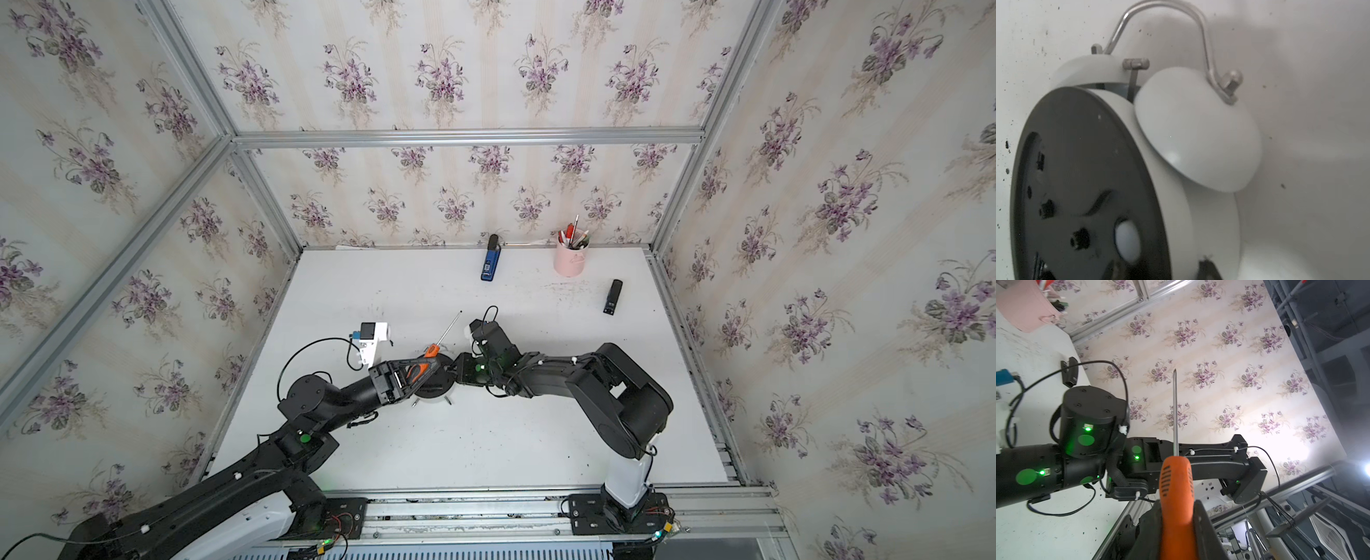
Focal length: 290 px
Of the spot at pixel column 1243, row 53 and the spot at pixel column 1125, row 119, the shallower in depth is the spot at pixel column 1125, row 119.
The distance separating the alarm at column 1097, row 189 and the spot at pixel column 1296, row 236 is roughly 67 mm.
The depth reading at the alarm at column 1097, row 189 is 95 mm.
